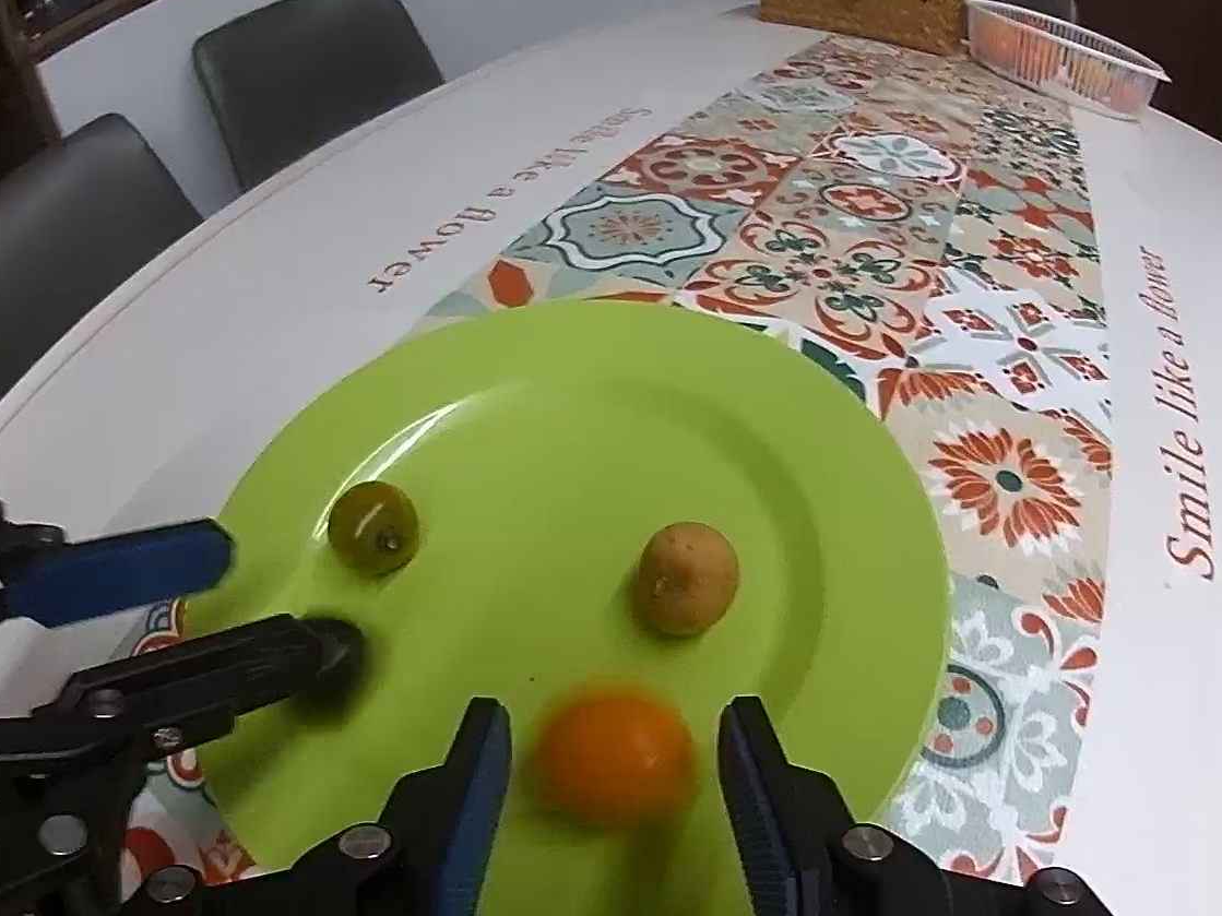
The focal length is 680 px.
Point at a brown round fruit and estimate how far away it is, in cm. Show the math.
Pixel: (686, 582)
Endpoints: (674, 636), (699, 523)
Apparent size = √((699 − 674)² + (636 − 523)²) = 116 px
Real size ≈ 2.9 cm
Distance = focal length × real size ÷ apparent size = 680 × 2.9 ÷ 116 = 17.0 cm
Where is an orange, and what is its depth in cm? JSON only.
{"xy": [613, 760], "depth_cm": 12.9}
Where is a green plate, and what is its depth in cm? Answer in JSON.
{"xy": [546, 435], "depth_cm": 22.3}
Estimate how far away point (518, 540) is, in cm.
20.1
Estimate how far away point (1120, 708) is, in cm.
15.3
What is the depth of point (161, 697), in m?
0.095
